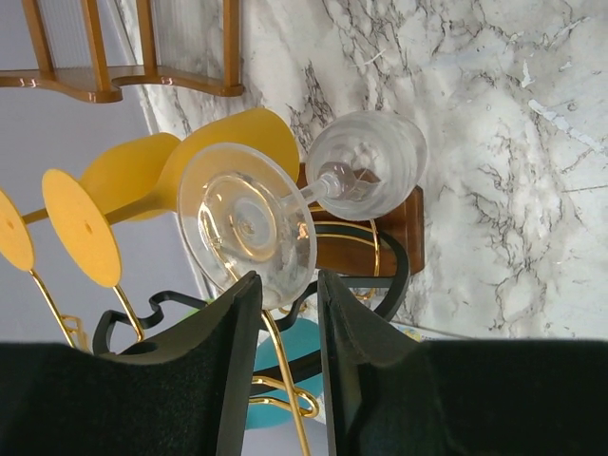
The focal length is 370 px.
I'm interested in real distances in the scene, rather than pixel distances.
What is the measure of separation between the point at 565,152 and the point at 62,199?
0.356 meters

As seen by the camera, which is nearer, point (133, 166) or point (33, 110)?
point (133, 166)

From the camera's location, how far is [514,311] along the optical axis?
0.362 m

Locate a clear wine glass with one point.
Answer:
(366, 161)

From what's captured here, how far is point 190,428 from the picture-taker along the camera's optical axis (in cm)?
6.2

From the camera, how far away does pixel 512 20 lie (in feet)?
0.920

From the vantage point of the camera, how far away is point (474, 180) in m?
0.340

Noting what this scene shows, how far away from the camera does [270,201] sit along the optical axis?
0.153m

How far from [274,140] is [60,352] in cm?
27.1

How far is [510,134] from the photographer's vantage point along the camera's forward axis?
309 millimetres

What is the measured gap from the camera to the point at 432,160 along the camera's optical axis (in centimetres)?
35.6

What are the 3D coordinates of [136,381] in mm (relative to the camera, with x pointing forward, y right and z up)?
(44, -20, -17)

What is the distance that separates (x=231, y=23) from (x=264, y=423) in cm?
41.2

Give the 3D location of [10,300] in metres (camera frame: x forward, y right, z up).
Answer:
(0.502, -0.404, -0.092)

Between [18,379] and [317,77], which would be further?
[317,77]

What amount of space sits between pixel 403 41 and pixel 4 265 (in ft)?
1.851

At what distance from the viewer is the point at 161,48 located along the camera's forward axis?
531mm

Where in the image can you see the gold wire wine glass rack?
(279, 350)

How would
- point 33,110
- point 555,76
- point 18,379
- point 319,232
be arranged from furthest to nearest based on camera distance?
point 33,110 > point 319,232 > point 555,76 > point 18,379
